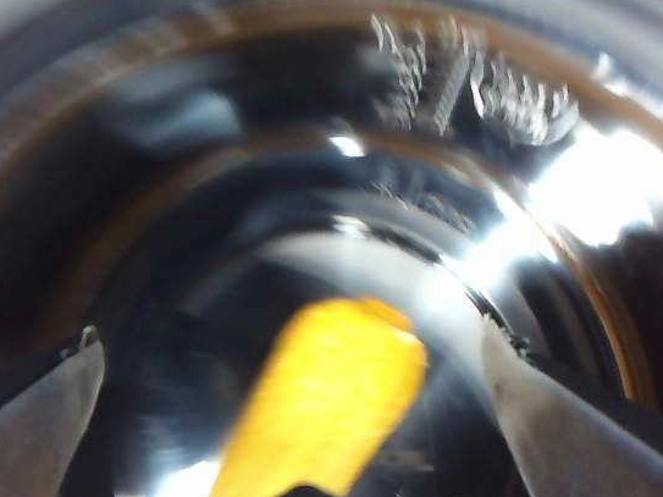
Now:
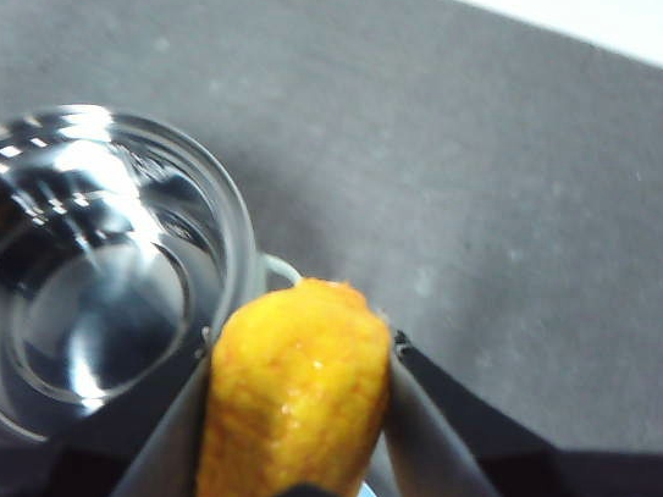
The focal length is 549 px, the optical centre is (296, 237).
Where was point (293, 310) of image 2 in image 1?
moved
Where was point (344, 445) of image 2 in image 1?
moved
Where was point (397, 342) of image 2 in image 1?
on the gripper
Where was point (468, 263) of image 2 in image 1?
out of view
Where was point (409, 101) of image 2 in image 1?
out of view
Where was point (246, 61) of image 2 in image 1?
out of view
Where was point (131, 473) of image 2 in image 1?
on the gripper
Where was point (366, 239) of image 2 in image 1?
out of view
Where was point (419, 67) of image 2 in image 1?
out of view
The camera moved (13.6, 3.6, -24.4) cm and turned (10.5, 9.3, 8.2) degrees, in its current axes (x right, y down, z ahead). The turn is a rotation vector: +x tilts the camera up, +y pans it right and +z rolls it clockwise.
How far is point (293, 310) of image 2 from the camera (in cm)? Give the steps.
In image 1: it moved, so can't triangulate
Estimated depth: about 11.3 cm
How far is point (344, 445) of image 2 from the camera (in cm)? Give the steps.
In image 1: it moved, so can't triangulate
Estimated depth: about 10.0 cm
